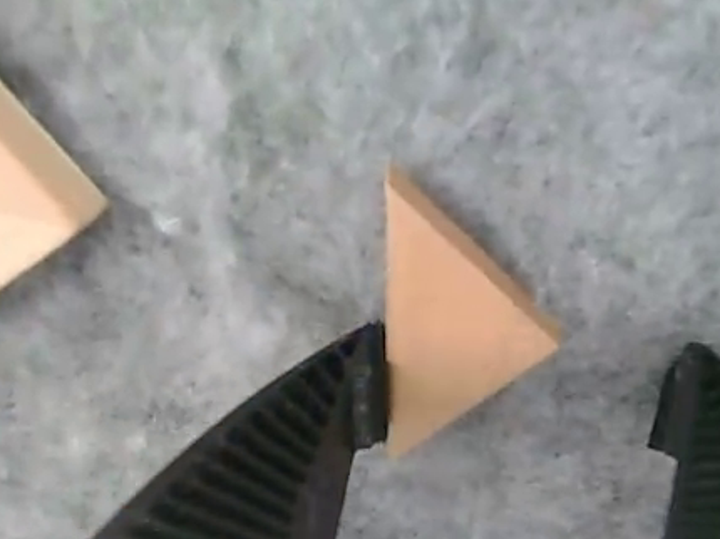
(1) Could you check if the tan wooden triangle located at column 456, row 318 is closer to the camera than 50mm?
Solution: no
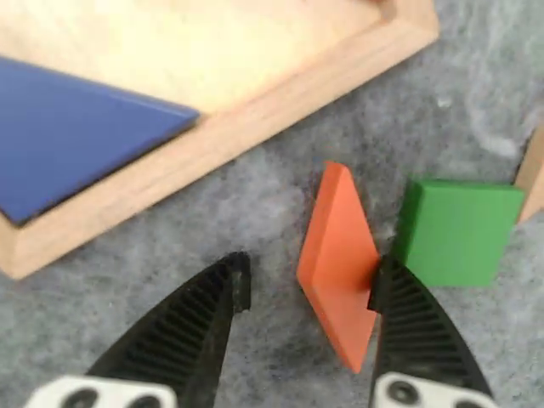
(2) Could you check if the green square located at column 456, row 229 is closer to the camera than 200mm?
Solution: yes
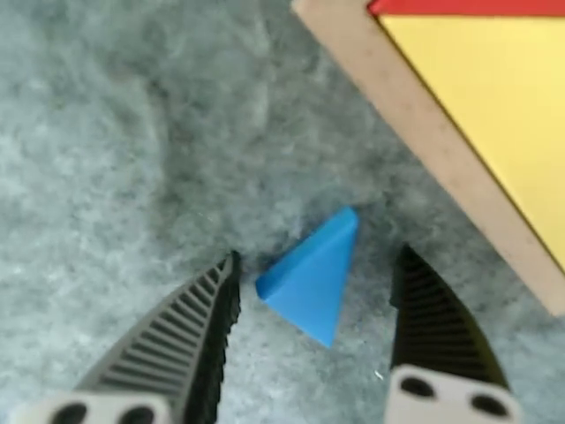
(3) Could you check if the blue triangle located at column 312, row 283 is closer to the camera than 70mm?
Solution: no
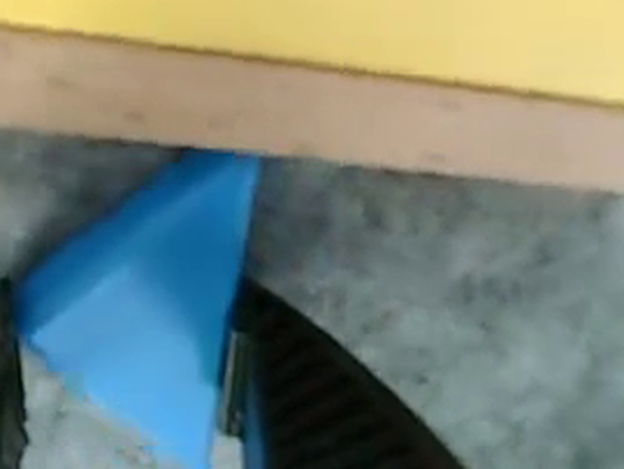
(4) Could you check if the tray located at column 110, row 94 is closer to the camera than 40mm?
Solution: no
